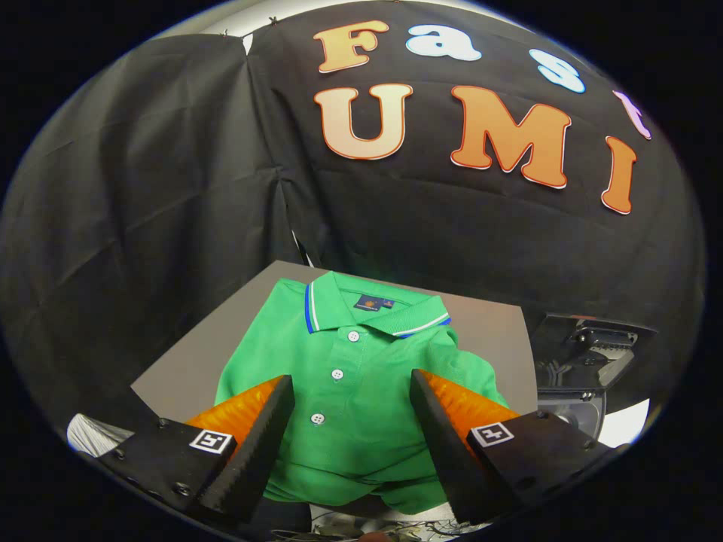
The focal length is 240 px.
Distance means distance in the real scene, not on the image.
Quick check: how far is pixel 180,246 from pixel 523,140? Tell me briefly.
approx 0.98 meters
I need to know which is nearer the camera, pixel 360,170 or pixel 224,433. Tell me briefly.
Pixel 224,433, it seems.
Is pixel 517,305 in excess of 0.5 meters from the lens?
yes
